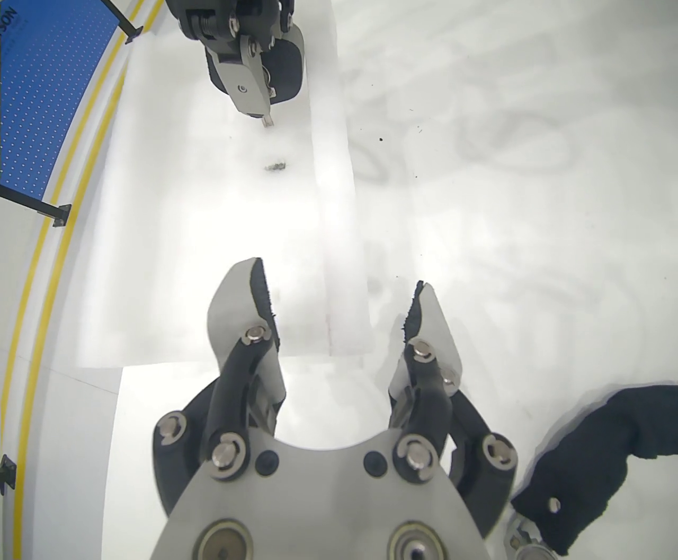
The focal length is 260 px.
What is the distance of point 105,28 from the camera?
152.6 centimetres

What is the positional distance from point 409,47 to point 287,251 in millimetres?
208

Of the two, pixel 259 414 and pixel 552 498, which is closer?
pixel 259 414

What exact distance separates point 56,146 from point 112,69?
2.495 ft

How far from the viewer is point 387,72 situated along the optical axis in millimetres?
209

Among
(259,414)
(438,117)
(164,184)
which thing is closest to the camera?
(259,414)

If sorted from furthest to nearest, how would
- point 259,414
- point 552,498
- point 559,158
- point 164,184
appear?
point 164,184 > point 559,158 > point 552,498 > point 259,414

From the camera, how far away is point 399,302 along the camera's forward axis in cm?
16.9

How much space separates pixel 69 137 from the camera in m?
1.532

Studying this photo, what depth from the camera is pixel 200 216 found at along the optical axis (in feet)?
0.694

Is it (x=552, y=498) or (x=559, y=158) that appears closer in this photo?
(x=552, y=498)

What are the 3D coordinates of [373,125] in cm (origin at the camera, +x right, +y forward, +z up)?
(4.0, 20.2, 12.9)

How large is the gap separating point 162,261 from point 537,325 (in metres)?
0.268

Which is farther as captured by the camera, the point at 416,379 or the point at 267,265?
the point at 267,265

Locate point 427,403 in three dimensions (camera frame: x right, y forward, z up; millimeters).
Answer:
(30, 73, -35)

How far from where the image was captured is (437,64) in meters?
0.196

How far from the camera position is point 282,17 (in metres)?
0.107

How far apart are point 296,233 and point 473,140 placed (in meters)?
0.144

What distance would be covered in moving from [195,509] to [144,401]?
215 millimetres

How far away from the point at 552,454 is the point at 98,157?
220.2 cm

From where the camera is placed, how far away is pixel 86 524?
967mm

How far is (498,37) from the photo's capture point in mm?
185

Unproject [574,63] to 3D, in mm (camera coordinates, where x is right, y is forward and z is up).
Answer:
(186, 163, 165)
